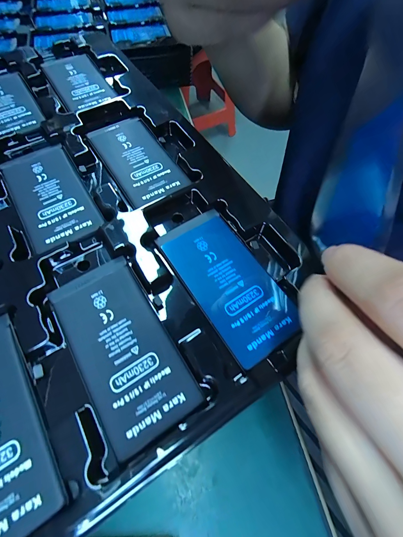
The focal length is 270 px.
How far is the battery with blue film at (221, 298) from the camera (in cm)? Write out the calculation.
Endpoints: (186, 222), (276, 348)
Real span ≈ 8.6 cm
Span in the image = √((276 − 186)² + (348 − 222)²) = 155 px
Distance from the camera = focal length × real span ÷ span in the image = 270 × 8.6 ÷ 155 = 15.0 cm
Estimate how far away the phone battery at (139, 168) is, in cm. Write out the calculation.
Endpoints: (114, 123), (165, 198)
Real span ≈ 6.4 cm
Span in the image = √((165 − 114)² + (198 − 123)²) = 91 px
Distance from the camera = focal length × real span ÷ span in the image = 270 × 6.4 ÷ 91 = 19.0 cm
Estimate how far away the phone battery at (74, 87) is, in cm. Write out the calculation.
Endpoints: (63, 58), (94, 107)
Real span ≈ 5.1 cm
Span in the image = √((94 − 63)² + (107 − 58)²) = 58 px
Distance from the camera = focal length × real span ÷ span in the image = 270 × 5.1 ÷ 58 = 23.7 cm
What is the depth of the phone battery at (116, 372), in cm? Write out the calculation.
Endpoints: (82, 275), (162, 435)
Real span ≈ 8.5 cm
Span in the image = √((162 − 82)² + (435 − 275)²) = 179 px
Distance from the camera = focal length × real span ÷ span in the image = 270 × 8.5 ÷ 179 = 12.8 cm
